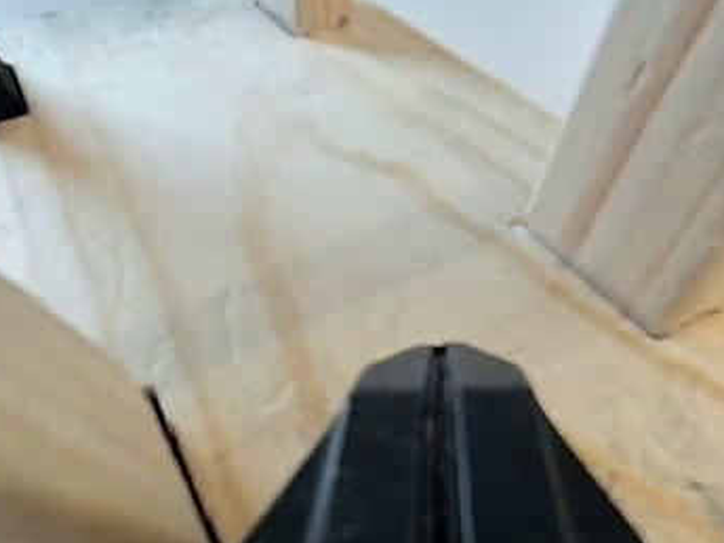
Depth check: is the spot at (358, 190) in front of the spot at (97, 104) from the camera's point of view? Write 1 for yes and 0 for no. 1
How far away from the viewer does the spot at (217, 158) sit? 16.5 centimetres
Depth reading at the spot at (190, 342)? 11.9 centimetres
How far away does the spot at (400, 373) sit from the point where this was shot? 7.8 centimetres
